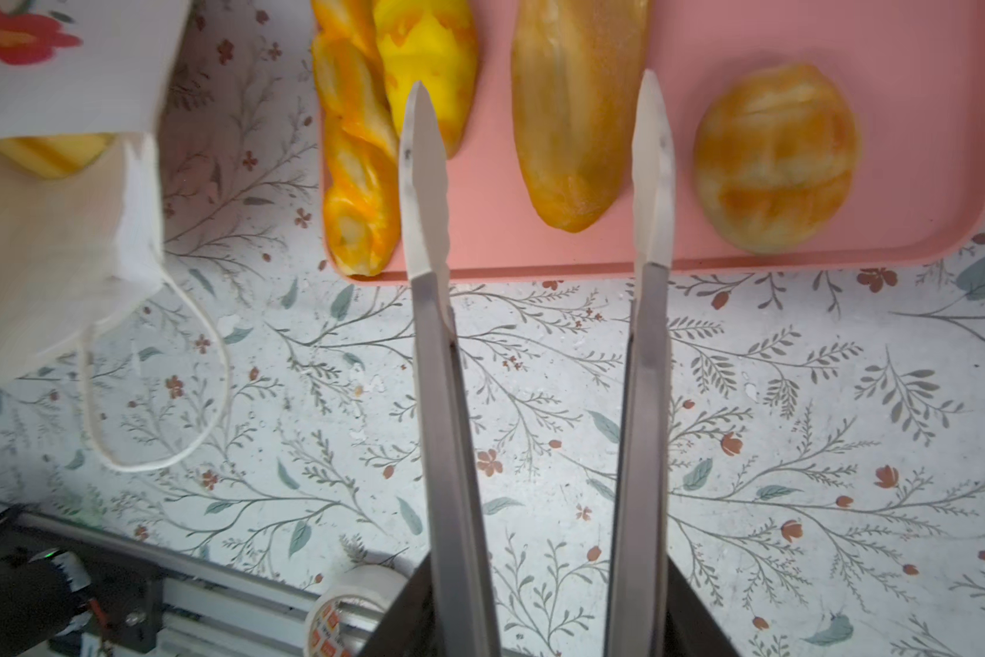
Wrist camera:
Operator: In a horizontally flipped copy of this photo, is the round bun @ (x=777, y=159) to the left or right of the braided roll?
Robot: Left
Operator: Knock the round bun @ (x=777, y=159) into the long loaf: which way does the long loaf go on camera, right or left?
Robot: Left
Operator: If you push the yellow bun @ (x=434, y=54) sideways from its right side, as seen from the camera, does it move away from the gripper or toward the gripper?
Robot: Away from the gripper
Operator: Camera's-eye view: which sideways move, left or right, would carry the gripper clear of the yellow bun @ (x=434, y=54)?
Robot: Right
Operator: A gripper heading camera-right to come level with the braided roll halts here. Which error is this, overshot or stopped short?
Robot: Overshot
Operator: If a banner gradually covered the image from the bottom up, which of the yellow bun @ (x=434, y=54) or the braided roll would be hidden first?
Robot: The braided roll
